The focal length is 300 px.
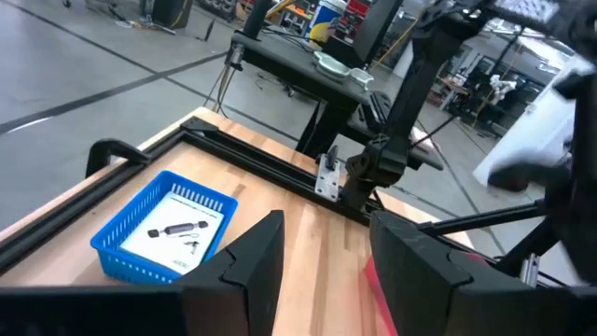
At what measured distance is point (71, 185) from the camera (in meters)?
1.48

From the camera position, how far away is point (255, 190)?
577 millimetres

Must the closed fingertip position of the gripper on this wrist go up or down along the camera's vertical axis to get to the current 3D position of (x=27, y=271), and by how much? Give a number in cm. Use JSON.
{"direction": "down", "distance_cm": 8.3}

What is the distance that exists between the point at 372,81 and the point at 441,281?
3.505ft

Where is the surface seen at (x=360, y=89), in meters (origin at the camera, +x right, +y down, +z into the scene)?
(0.198, -0.272, 1.007)

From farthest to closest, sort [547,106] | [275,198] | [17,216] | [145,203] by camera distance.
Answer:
[547,106]
[17,216]
[275,198]
[145,203]

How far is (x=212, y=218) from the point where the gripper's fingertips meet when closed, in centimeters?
34.4

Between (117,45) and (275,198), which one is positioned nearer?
(275,198)

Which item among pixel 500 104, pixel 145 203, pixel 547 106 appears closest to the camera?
pixel 145 203

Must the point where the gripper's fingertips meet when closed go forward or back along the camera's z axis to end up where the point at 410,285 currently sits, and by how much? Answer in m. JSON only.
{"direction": "back", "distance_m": 0.034}

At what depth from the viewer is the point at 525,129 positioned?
352.2cm

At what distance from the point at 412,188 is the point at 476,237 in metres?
0.73

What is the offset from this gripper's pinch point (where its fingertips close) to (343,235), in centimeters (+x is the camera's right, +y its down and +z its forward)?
(7.1, 10.5, 47.0)

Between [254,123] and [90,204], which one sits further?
[254,123]

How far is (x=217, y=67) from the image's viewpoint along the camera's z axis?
3.75m

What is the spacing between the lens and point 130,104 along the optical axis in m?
2.29

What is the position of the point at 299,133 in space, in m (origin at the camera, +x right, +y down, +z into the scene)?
(-0.014, -0.394, 3.165)

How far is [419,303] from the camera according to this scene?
72 mm

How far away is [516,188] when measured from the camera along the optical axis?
27.2 centimetres

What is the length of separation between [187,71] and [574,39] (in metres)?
3.47

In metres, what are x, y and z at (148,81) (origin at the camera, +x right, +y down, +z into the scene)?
(-1.378, -0.805, 2.714)

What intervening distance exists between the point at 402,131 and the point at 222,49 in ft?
14.92

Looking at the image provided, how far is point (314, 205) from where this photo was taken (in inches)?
24.38

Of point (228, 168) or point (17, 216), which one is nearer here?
point (228, 168)

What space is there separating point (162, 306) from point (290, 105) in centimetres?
378.5

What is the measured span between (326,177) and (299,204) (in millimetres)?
118

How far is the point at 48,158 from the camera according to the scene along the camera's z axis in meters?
1.56
